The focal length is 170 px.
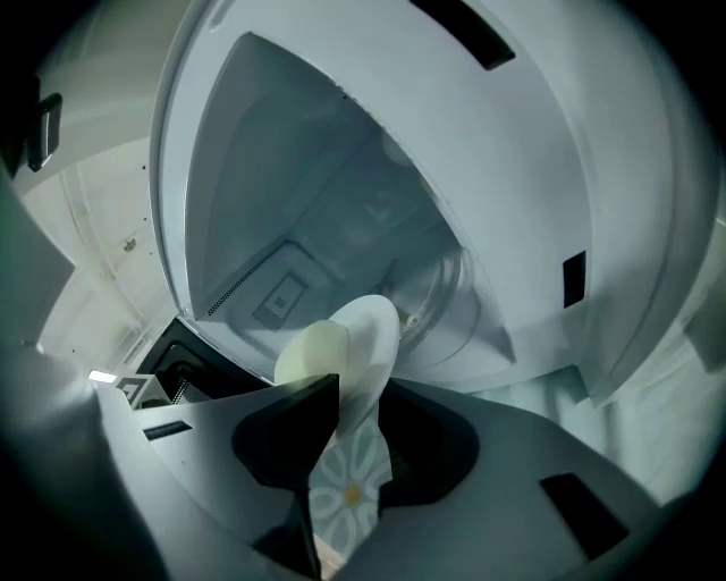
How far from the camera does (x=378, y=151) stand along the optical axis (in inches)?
8.59

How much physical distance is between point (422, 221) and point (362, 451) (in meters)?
0.337

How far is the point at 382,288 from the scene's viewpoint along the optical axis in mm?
250

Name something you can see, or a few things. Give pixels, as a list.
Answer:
- pale green patterned cloth (347, 482)
- glass turntable (454, 296)
- plate (369, 339)

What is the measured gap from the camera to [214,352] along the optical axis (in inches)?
7.44

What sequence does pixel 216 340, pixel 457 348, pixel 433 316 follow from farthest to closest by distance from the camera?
pixel 216 340, pixel 433 316, pixel 457 348

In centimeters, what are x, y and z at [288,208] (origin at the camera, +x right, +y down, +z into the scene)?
(-11.7, -13.5, 25.1)

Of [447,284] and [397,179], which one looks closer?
[447,284]

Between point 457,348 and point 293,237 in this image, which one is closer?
point 457,348

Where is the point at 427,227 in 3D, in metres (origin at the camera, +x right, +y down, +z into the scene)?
(0.115, -0.111, 0.278)

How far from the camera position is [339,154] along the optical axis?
0.205 meters

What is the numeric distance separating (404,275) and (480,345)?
15.0cm

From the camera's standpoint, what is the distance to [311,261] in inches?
14.84

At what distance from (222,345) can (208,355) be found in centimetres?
2.6

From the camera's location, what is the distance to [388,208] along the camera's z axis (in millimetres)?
281

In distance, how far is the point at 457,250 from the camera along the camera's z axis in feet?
0.559

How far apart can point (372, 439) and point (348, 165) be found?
37.2 cm

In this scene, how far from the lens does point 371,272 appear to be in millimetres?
323
